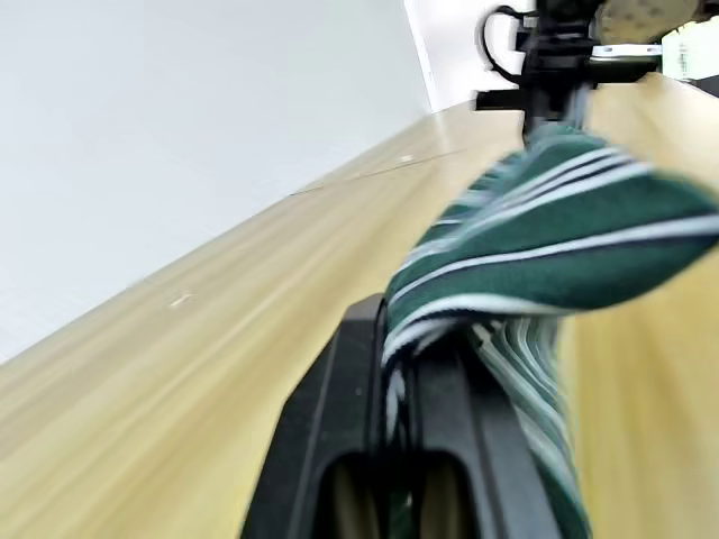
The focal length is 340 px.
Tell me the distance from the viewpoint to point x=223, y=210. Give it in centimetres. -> 72.9 cm
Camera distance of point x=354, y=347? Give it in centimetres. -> 6.5 cm
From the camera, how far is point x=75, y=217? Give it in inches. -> 21.0 in
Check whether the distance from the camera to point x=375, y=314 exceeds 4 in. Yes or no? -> No
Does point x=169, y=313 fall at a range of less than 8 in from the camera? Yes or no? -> No
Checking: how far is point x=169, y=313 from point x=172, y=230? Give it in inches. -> 10.5 in
